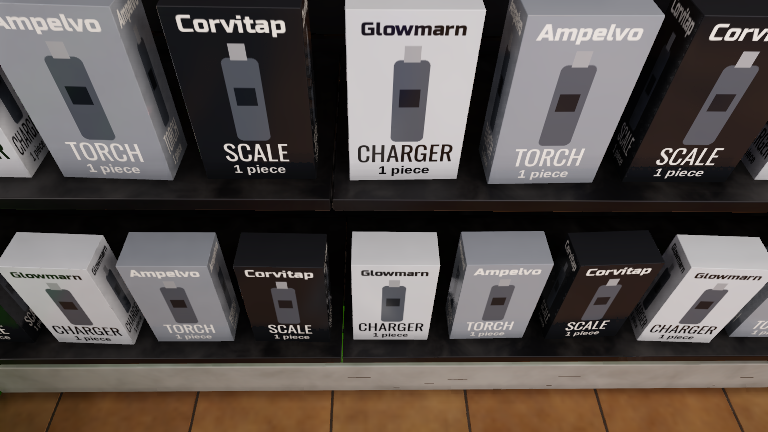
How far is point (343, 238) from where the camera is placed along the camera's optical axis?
3.308 ft

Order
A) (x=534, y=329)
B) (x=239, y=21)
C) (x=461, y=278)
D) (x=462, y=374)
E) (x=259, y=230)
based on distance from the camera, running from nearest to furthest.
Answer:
1. (x=239, y=21)
2. (x=461, y=278)
3. (x=534, y=329)
4. (x=259, y=230)
5. (x=462, y=374)

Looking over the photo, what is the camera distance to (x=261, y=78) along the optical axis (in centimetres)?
50.0

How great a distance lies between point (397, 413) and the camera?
1.60 m

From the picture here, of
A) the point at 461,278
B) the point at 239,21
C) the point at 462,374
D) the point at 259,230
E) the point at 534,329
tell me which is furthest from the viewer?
the point at 462,374

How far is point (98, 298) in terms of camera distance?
75.3 centimetres

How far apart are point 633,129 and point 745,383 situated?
1497 mm

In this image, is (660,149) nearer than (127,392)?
Yes

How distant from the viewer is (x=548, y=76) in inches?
19.60

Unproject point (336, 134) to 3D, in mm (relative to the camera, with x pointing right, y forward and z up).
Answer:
(-58, 654, 99)

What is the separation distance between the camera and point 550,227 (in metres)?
1.04

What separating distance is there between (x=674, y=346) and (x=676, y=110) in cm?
50.0

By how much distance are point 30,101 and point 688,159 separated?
2.216 ft

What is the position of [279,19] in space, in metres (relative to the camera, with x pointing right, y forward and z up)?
(-0.089, 0.457, 0.167)

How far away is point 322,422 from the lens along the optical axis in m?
1.57

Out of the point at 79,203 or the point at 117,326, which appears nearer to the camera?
the point at 79,203

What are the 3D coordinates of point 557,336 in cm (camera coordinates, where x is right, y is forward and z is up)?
(28.2, 87.2, -19.6)

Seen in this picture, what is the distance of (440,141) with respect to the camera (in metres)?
0.56

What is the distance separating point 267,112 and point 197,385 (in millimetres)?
1301

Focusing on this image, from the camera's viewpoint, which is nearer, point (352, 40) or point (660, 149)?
point (352, 40)

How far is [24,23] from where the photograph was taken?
1.492 ft

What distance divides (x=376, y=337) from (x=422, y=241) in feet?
0.68

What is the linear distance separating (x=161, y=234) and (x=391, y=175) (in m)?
0.36
